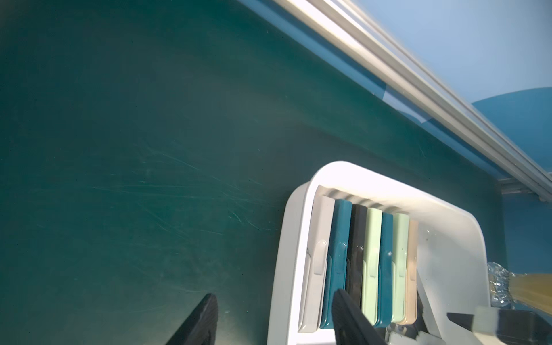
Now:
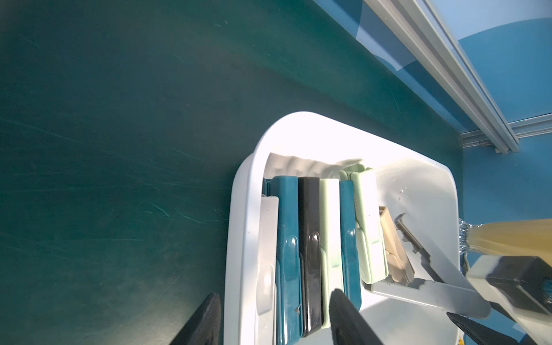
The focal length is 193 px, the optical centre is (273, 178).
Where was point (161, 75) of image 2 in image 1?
[245, 130]
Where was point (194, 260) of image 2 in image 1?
[253, 256]
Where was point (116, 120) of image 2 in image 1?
[219, 157]
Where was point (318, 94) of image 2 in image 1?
[349, 141]
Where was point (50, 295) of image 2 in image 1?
[174, 260]
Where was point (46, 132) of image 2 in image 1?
[186, 162]
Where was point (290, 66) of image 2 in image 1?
[328, 122]
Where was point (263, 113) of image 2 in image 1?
[306, 155]
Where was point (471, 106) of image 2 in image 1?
[496, 156]
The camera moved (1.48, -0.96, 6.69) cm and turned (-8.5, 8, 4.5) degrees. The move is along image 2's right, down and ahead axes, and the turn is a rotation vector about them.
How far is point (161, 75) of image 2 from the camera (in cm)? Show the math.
Match in image 1: (245, 130)
Lens distortion: small, but non-square pixels can throw off triangulation
Depth ~ 14.5 cm
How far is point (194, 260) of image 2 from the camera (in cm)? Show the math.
Match in image 1: (253, 256)
Lens distortion: small
Corrected for the turn = (253, 256) rotated by (8.5, -8, -4.5) degrees = (232, 228)
Parallax in x = 232 - 194 = 38 px
Pixels from centre = 232 - 273 = -41 px
Depth = (focal length * move right - pixels from centre * move ahead) / parallax = (193 * 1.48 - (-41) * 6.69) / 38 = (285.64 - (-274.29)) / 38 = 559.93 / 38 = 14.7 cm
